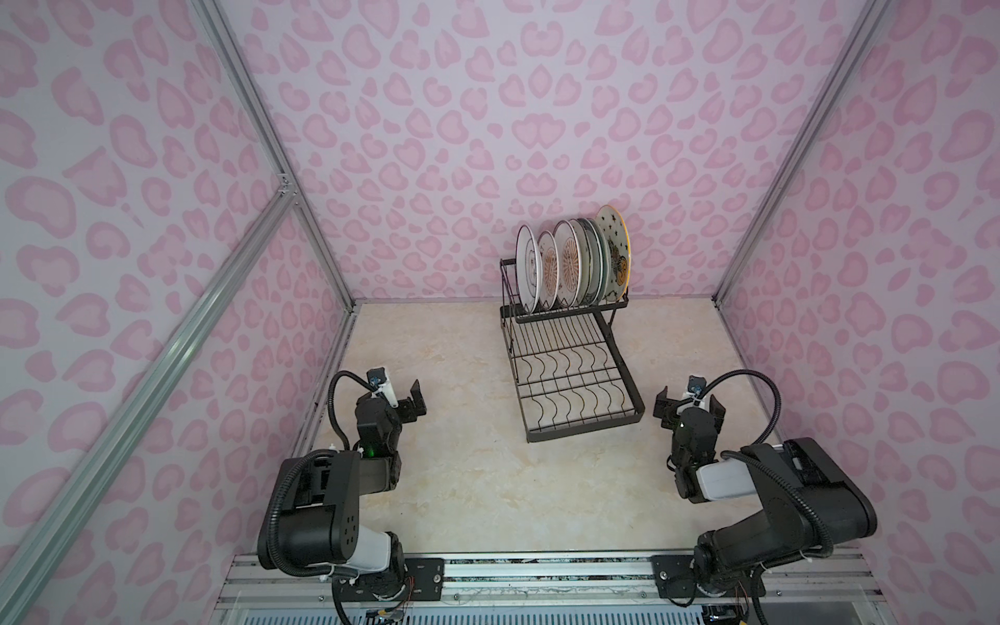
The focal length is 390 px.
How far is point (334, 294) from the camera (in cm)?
120.4
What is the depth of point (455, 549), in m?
0.786
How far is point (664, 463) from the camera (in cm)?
90.1
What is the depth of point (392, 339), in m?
1.132
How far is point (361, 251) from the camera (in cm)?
112.6
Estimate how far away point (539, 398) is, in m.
0.997
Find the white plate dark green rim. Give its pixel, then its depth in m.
(596, 288), 0.840 m
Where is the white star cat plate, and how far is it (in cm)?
(620, 266), 86.8 cm
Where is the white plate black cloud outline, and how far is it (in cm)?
(525, 273), 94.7 cm
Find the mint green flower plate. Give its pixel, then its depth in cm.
(597, 289), 84.1 cm
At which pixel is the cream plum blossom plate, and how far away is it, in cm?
(583, 292), 83.7 cm
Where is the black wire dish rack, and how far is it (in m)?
(573, 374), 1.030 m
